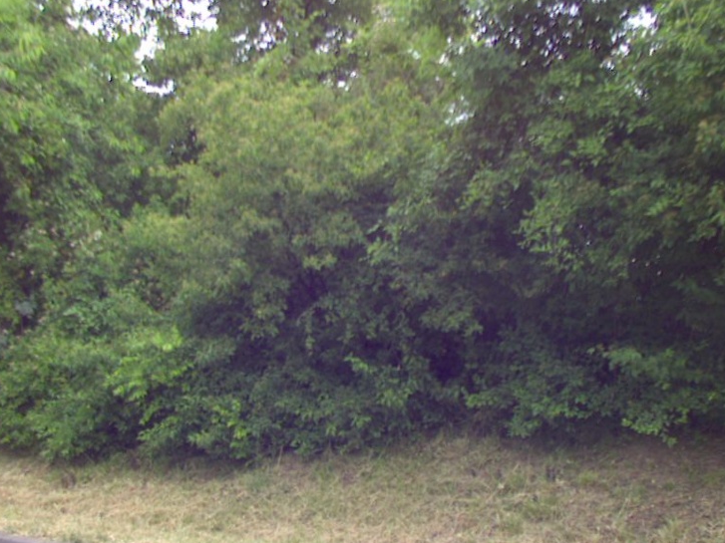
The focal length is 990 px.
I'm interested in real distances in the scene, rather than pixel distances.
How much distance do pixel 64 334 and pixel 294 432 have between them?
418 cm

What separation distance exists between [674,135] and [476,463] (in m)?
3.06

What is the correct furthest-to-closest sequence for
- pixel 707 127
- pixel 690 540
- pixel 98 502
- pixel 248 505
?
pixel 98 502, pixel 248 505, pixel 707 127, pixel 690 540

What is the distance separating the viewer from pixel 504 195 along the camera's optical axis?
25.2 feet

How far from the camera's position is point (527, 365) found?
27.8 ft

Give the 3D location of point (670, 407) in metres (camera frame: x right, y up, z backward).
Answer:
(2.24, -0.97, -7.39)

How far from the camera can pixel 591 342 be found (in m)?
8.33

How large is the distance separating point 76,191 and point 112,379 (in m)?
4.37

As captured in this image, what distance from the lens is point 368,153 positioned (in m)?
9.00

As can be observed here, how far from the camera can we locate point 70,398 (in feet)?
39.9

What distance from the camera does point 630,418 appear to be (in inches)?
319

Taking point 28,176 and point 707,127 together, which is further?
point 28,176

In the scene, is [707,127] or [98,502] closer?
[707,127]

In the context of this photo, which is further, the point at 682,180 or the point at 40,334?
the point at 40,334

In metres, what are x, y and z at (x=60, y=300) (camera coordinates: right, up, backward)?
(-3.99, -0.37, -12.85)

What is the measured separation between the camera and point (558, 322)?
8.31 meters

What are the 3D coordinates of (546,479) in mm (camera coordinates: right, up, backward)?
(1441, -1593, -7818)

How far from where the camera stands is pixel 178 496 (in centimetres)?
973

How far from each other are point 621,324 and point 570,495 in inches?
55.7

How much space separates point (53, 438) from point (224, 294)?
2.61 metres

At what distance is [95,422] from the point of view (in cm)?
1112

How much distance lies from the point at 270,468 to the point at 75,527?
1.99 m

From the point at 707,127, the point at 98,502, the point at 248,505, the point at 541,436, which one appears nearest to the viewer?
the point at 707,127
